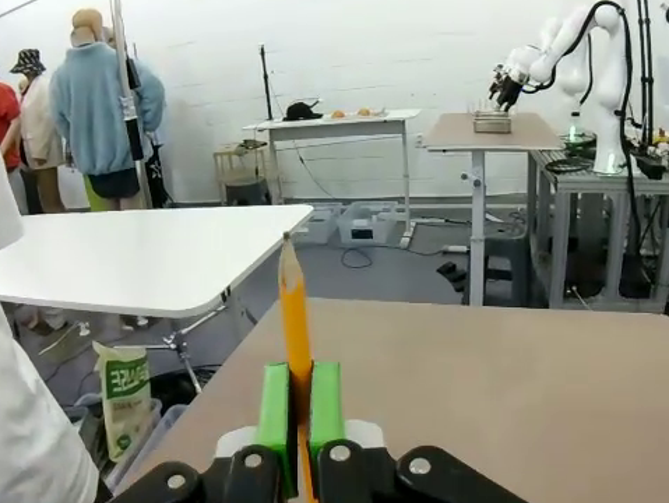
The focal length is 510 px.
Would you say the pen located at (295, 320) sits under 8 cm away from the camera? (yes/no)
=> No.
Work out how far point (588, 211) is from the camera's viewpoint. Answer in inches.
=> About 103 in from the camera.
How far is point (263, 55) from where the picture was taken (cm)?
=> Its depth is about 421 cm.
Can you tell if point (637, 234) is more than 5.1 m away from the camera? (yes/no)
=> No.
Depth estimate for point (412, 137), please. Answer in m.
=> Roughly 4.19 m from the viewpoint.
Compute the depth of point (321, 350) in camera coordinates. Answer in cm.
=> It's roughly 64 cm from the lens.
